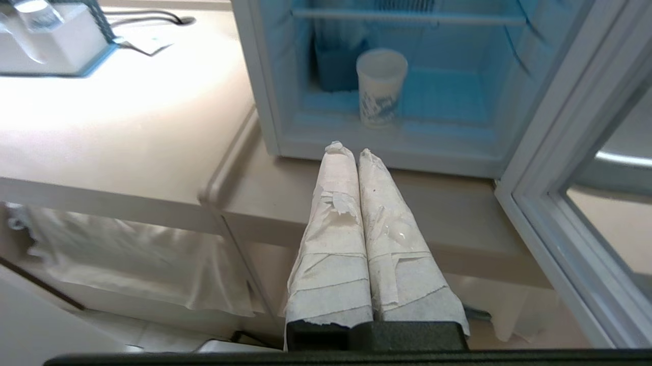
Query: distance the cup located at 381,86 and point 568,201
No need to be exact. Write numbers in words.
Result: Eleven inches.
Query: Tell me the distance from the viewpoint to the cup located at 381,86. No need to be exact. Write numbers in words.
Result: Seventeen inches.
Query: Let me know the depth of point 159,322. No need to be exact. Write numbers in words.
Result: Forty-nine inches.
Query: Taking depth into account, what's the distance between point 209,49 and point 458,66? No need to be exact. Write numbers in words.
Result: Twenty-three inches.
